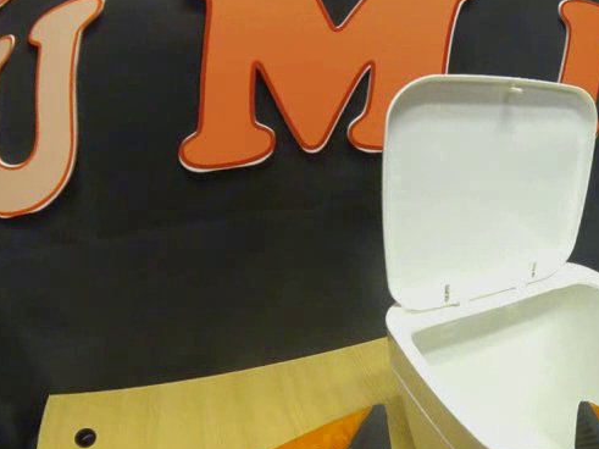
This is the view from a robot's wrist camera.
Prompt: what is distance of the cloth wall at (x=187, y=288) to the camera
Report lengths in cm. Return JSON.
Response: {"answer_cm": 60.1}

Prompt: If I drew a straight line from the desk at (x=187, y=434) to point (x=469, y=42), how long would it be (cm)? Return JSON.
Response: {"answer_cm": 84.2}

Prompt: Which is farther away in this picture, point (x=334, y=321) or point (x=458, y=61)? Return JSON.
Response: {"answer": "point (x=334, y=321)"}

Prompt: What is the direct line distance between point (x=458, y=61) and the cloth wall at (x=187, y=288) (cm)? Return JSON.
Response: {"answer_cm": 56.9}

